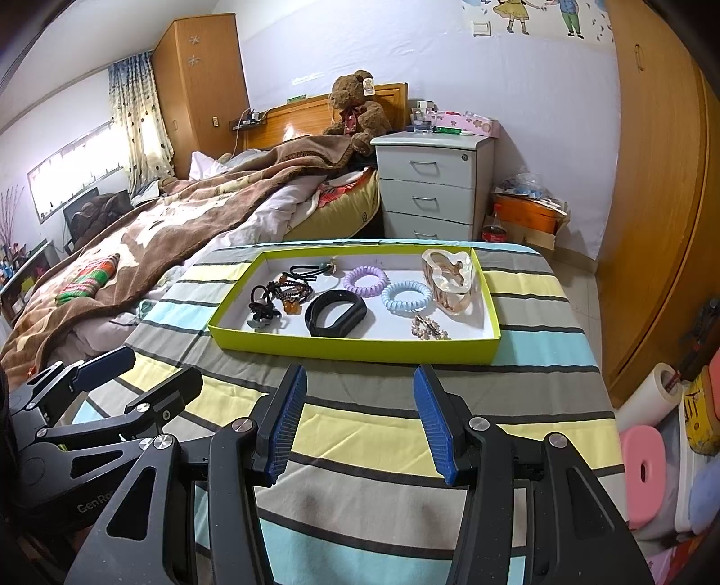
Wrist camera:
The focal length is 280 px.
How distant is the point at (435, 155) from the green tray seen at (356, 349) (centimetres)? 87.0 centimetres
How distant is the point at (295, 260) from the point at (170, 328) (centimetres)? 20.1 centimetres
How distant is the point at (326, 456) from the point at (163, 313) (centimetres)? 33.2 centimetres
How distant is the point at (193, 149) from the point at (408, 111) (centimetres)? 168.7 centimetres
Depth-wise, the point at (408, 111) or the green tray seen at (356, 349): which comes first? The green tray seen at (356, 349) is nearer the lens.
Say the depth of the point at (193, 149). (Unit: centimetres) Somewhere near 167.8 centimetres.
